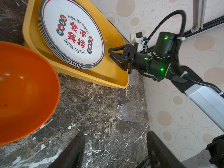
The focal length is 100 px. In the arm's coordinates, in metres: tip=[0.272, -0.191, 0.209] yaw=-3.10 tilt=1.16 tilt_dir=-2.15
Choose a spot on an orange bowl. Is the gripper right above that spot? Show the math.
Orange bowl: pixel (14, 92)
Going straight down, the gripper lands at: (39, 130)
Error right in the picture ≈ -0.063 m
Error up in the picture ≈ 0.059 m
Picture right, in the arm's axes = (cos(yaw), sin(yaw)) = (cos(-3.10), sin(-3.10)) = (-0.999, -0.042)
Picture up, in the arm's axes = (-sin(yaw), cos(yaw)) = (0.042, -0.999)
Move = error right × picture right + error up × picture up = -0.063 × (-0.999, -0.042) + 0.059 × (0.042, -0.999) = (0.065, -0.056) m
Target = tip + move = (0.272, -0.191) + (0.065, -0.056) = (0.337, -0.247) m
Length of the move = √(0.065² + (-0.056)²) = 0.086 m
Lined up (within 0.02 m)? 0.086 ≥ 0.02, so no
